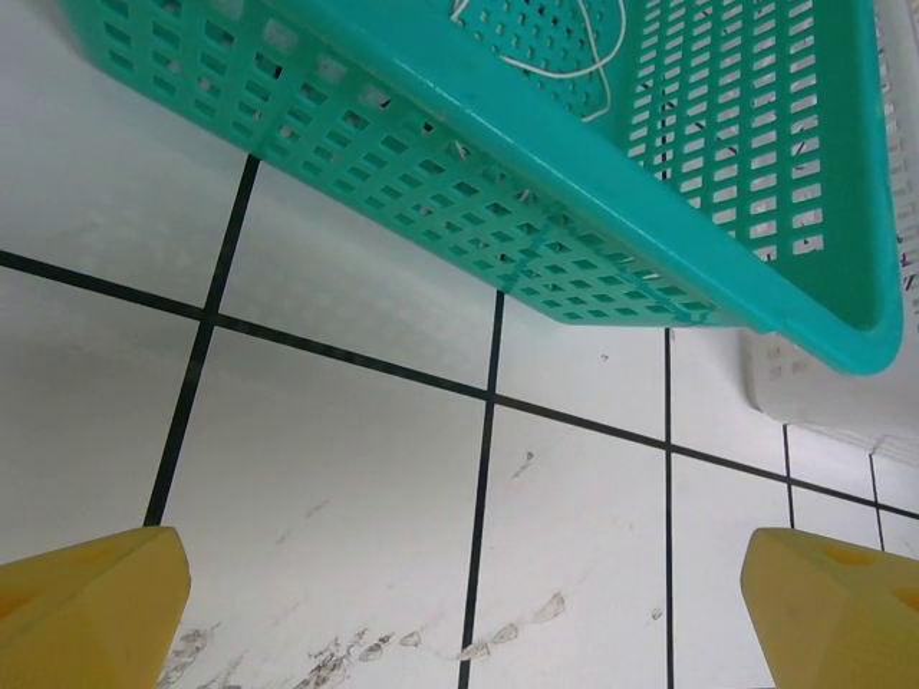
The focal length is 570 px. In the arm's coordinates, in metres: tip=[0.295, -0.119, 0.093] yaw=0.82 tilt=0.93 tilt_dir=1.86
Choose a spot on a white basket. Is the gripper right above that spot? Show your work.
White basket: at (872, 412)
Spot straight below the gripper: (296, 541)
Gap right in the image ~ 0.220 m
Gap up in the image ~ 0.051 m
Image right, in the arm's axes = (cos(yaw), sin(yaw)) = (cos(0.82), sin(0.82)) = (0.682, 0.731)
Image up, in the arm's axes = (-sin(yaw), cos(yaw)) = (-0.731, 0.682)
Move = gap right * image right + gap up * image up = 0.220 * (0.682, 0.731) + 0.051 * (-0.731, 0.682) = (0.113, 0.196) m
Goal = tip + move = (0.295, -0.119) + (0.113, 0.196) = (0.408, 0.077) m
Length of the move = sqrt(0.113**2 + 0.196**2) = 0.226 m
Lined up (within 0.02 m)? 0.226 >= 0.02, so no
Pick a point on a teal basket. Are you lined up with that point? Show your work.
Teal basket: at (722, 200)
Spot straight below the gripper: (296, 541)
Gap right in the image ~ 0.134 m
Gap up in the image ~ 0.125 m
Image right, in the arm's axes = (cos(yaw), sin(yaw)) = (cos(0.82), sin(0.82)) = (0.682, 0.731)
Image up, in the arm's axes = (-sin(yaw), cos(yaw)) = (-0.731, 0.682)
Move = gap right * image right + gap up * image up = 0.134 * (0.682, 0.731) + 0.125 * (-0.731, 0.682) = (0.000, 0.183) m
Goal = tip + move = (0.295, -0.119) + (0.000, 0.183) = (0.295, 0.064) m
Length of the move = sqrt(0.000**2 + 0.183**2) = 0.183 m
Lined up (within 0.02 m)? 0.183 >= 0.02, so no
